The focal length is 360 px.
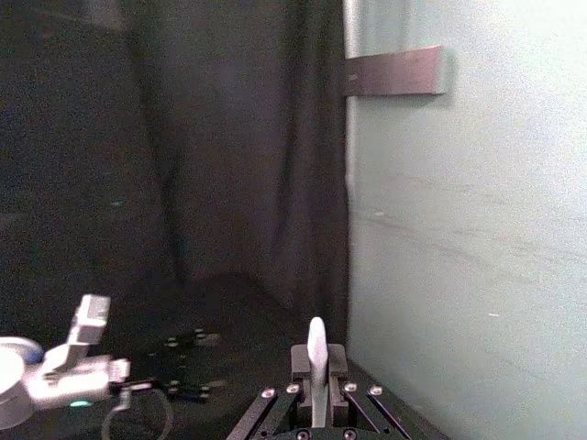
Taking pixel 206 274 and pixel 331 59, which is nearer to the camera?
pixel 331 59

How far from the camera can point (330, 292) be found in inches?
42.91

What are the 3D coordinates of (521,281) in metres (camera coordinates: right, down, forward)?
(0.442, 0.119, 0.693)

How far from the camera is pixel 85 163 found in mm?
794

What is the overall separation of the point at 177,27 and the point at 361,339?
0.98m

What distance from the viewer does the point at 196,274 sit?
101.1 cm

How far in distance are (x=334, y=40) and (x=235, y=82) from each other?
263mm

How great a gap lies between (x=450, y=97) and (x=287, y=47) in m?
0.41

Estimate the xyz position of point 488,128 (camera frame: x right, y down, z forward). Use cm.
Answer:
(37.0, -17.4, 67.8)

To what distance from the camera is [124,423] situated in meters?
0.56

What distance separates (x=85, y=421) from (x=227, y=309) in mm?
363

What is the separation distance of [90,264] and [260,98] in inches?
22.89

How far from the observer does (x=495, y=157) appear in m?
0.68

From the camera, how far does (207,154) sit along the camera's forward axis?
2.966 ft

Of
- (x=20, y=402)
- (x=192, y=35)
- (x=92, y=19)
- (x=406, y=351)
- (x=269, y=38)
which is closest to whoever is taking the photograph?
(x=20, y=402)

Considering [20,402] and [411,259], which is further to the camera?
[411,259]

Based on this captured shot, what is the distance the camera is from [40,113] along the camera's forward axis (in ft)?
2.40

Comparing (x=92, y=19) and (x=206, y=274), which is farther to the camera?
(x=206, y=274)

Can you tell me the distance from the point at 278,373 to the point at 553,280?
52.6 cm

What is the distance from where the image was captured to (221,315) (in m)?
0.85

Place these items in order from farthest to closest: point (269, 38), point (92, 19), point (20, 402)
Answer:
1. point (269, 38)
2. point (92, 19)
3. point (20, 402)

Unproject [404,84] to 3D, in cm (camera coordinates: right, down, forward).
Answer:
(23.8, -28.9, 76.4)

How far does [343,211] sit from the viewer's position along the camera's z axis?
1.01 m
